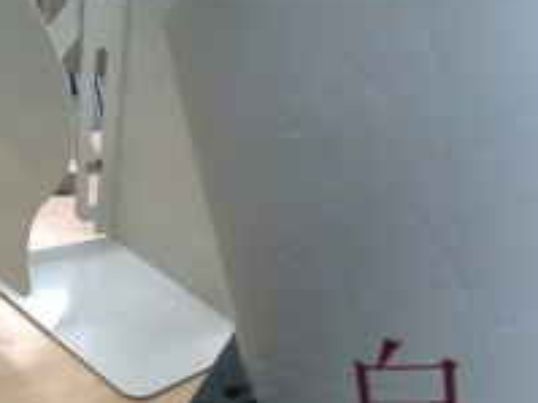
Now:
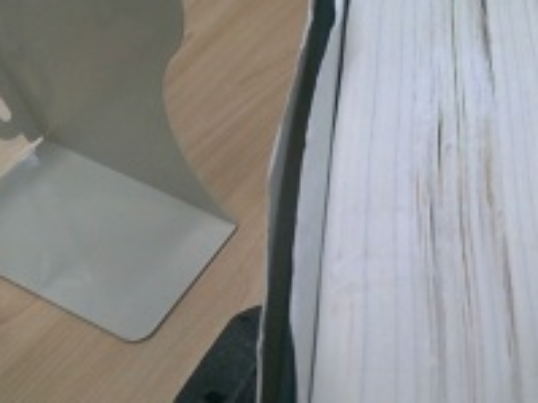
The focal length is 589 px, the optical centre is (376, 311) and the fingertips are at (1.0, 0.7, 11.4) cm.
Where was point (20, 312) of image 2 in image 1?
[25, 341]
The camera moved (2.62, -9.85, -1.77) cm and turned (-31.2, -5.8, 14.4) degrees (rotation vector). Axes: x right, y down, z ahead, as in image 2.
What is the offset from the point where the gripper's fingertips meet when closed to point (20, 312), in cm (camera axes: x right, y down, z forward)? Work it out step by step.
Same point in image 1: (25, 341)
Lens distortion: small
With the camera's turn undone = (25, 341) rotated by (31.2, 5.8, -14.4) degrees = (54, 95)
Disparity in y = 95 − 312 = -217 px
Pixels from centre = 95 − 311 = -216 px
Depth = (focal length × move down − pixels from centre × move ahead) ÷ disparity = (589 × (-9.85) − (-216) × (-1.77)) ÷ (-217) = (-5801.65 − 382.32) ÷ (-217) = -6183.97 ÷ (-217) = 28.5 cm
Right of the camera ≈ -17.4 cm
Down from the camera ≈ 0.0 cm
Offset = (right, down, depth) − fingertips = (-17.4, 0.0, 28.5) − (1.0, 0.7, 11.4) = (-18.4, -0.7, 17.1) cm
Would the fingertips close on that exact spot? no
